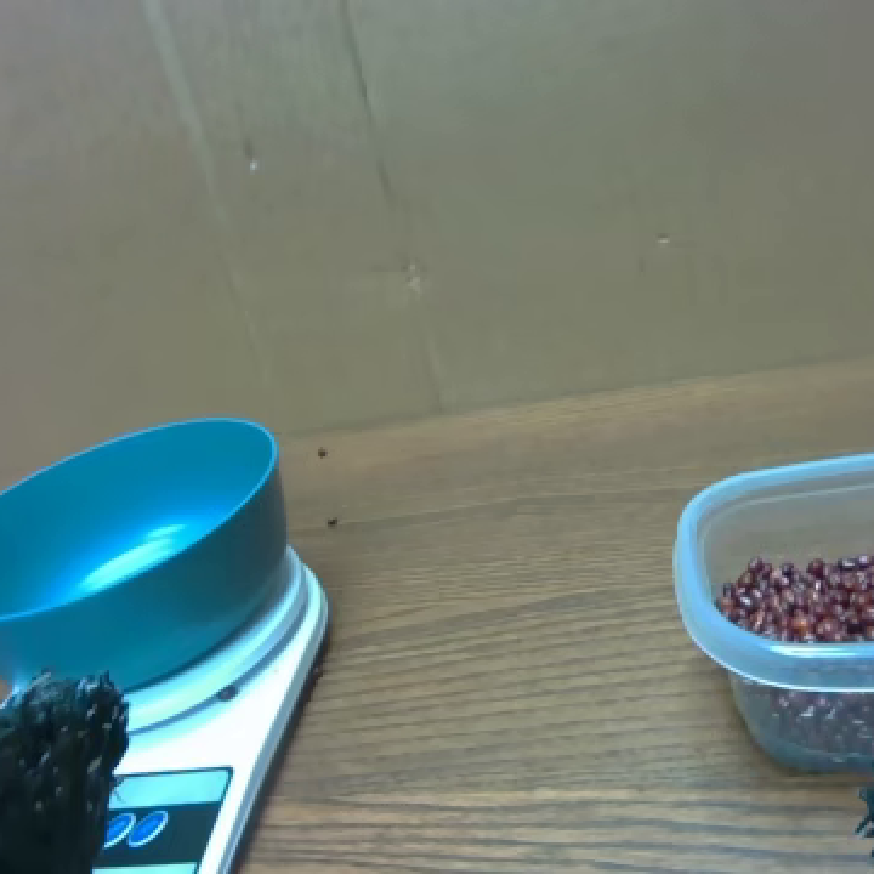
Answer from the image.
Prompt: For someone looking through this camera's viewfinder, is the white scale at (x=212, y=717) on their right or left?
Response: left

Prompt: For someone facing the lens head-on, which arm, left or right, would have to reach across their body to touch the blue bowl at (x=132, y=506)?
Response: left

